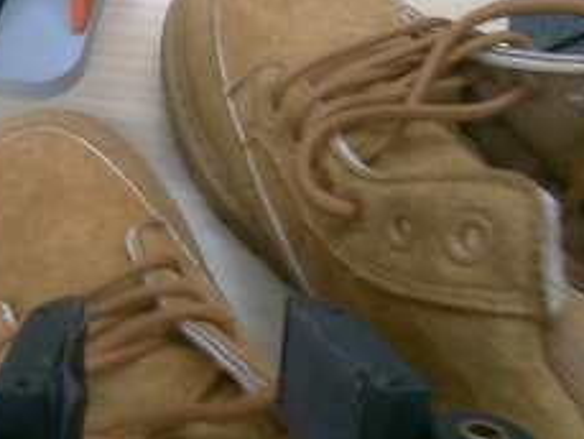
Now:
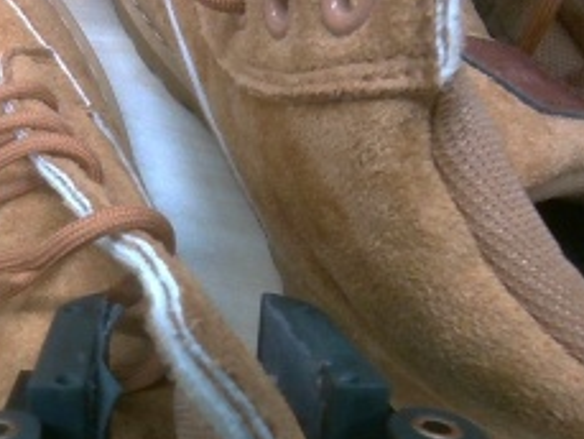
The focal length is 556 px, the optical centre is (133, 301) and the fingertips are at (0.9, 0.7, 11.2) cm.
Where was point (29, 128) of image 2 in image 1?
[169, 295]
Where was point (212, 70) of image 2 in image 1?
[313, 247]
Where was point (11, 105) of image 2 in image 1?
[151, 275]
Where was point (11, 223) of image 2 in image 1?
[152, 371]
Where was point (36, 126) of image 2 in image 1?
[174, 293]
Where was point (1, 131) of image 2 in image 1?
[144, 297]
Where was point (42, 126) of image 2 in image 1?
[178, 293]
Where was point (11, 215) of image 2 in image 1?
[152, 364]
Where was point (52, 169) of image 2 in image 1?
[200, 333]
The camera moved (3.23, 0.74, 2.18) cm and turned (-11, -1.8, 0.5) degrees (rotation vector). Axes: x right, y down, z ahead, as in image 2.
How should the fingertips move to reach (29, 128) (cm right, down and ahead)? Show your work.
Same point in image 1: (169, 295)
Lens distortion: small
With the camera's turn undone = (169, 295) rotated by (11, 1.8, -0.5) degrees = (187, 186)
Parallax in x = 187 - 29 = 158 px
Pixels from centre = 187 - 133 = 54 px
Depth = (focal length · move right - pixels from centre · move ahead) / parallax = (556 · 3.23 - 54 · 2.18) / 158 = (1795.88 - 117.72) / 158 = 1678.16 / 158 = 10.6 cm
Right of the camera = (x - centre x) · depth / focal length = (29 - 133) · 10.6 / 556 = -2.0 cm
Down from the camera = (y - centre y) · depth / focal length = (128 - 301) · 10.6 / 556 = -3.3 cm
Offset = (right, down, depth) - fingertips = (-2.0, -3.3, 10.6) - (0.9, 0.7, 11.2) = (-2.9, -4.0, -0.6) cm
Between the fingers? no
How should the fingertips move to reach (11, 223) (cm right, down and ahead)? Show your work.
Same point in image 1: (152, 371)
Lens distortion: small
With the camera's turn undone = (152, 371) rotated by (11, 1.8, -0.5) degrees = (170, 264)
Parallax in x = 170 - 11 = 159 px
Pixels from centre = 170 - 133 = 37 px
Depth = (focal length · move right - pixels from centre · move ahead) / parallax = (556 · 3.23 - 37 · 2.18) / 159 = (1795.88 - 80.66) / 159 = 1715.22 / 159 = 10.8 cm
Right of the camera = (x - centre x) · depth / focal length = (11 - 133) · 10.8 / 556 = -2.4 cm
Down from the camera = (y - centre y) · depth / focal length = (223 - 301) · 10.8 / 556 = -1.5 cm
Offset = (right, down, depth) - fingertips = (-2.4, -1.5, 10.8) - (0.9, 0.7, 11.2) = (-3.3, -2.2, -0.4) cm
Between the fingers? no
